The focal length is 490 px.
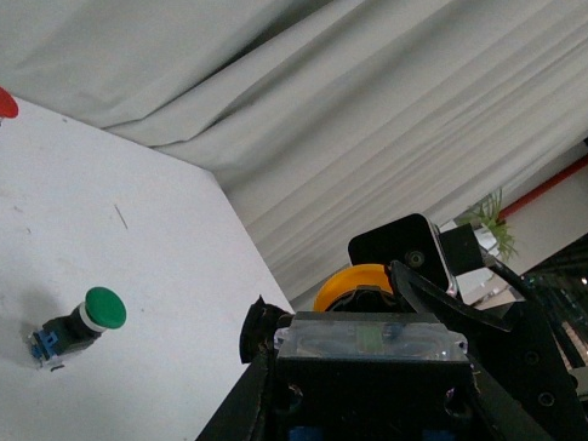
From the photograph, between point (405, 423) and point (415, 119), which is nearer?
point (405, 423)

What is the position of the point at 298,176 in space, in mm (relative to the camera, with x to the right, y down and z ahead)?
(11, -90, 1008)

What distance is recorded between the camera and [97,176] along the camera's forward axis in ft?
2.070

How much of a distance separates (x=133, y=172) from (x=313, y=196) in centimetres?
51.8

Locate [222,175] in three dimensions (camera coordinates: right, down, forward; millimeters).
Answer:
(-142, -89, 977)

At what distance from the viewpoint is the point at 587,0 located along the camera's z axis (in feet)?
3.303

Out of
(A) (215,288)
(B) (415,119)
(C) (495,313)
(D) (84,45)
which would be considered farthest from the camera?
(B) (415,119)

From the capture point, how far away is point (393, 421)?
7.6cm

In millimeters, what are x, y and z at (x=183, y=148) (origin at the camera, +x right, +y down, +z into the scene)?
(-187, -121, 838)

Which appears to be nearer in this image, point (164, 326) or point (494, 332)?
point (494, 332)

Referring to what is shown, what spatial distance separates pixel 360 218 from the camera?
1450 millimetres

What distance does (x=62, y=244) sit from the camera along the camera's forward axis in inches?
19.73

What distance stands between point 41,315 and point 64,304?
3.0 cm

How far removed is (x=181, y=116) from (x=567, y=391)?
27.09 inches

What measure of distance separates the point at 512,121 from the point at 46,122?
4.065 feet

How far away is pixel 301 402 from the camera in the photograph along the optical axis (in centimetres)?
7.8

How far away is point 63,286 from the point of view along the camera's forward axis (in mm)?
465

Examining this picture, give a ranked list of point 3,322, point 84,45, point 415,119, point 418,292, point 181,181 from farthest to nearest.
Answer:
point 415,119 > point 181,181 > point 84,45 > point 3,322 > point 418,292

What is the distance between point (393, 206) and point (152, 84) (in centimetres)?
101.0

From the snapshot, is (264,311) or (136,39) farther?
(136,39)

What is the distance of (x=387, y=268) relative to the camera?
15.7cm

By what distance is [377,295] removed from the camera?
0.150m
